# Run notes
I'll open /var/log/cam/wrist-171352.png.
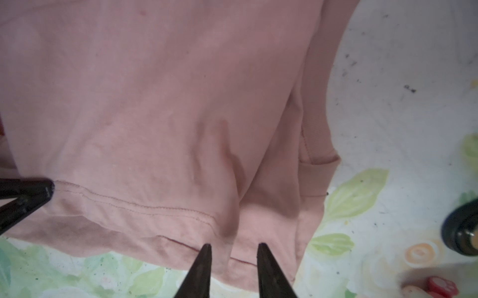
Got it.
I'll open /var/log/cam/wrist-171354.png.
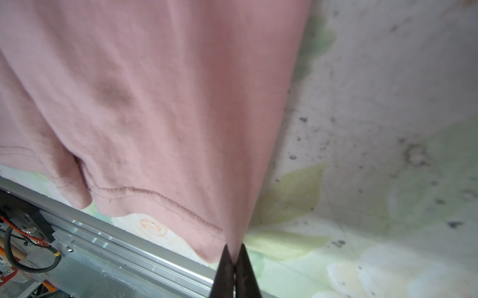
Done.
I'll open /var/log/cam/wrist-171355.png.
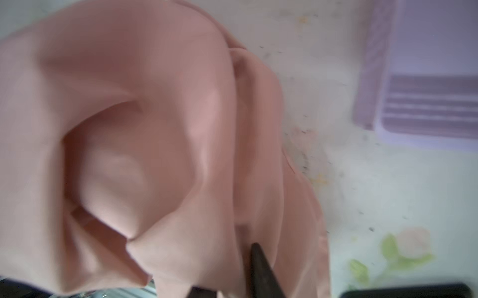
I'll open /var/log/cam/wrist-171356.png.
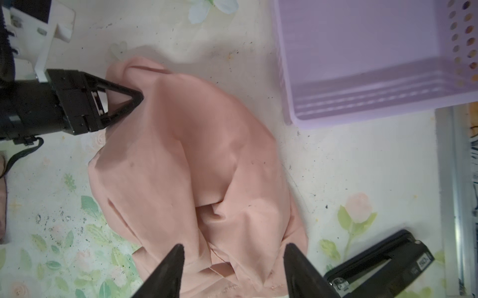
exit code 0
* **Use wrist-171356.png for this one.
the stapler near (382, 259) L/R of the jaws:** right
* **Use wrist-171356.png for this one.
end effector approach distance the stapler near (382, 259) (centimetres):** 10.3
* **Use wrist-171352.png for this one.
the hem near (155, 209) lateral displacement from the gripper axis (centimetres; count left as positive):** 5.8
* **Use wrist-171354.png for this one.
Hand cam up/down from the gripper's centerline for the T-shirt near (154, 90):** up
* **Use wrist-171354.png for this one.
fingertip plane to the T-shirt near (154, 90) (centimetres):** 0.8
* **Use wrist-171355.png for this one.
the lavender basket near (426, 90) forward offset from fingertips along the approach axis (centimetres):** 14.9
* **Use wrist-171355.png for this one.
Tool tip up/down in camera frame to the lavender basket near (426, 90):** up
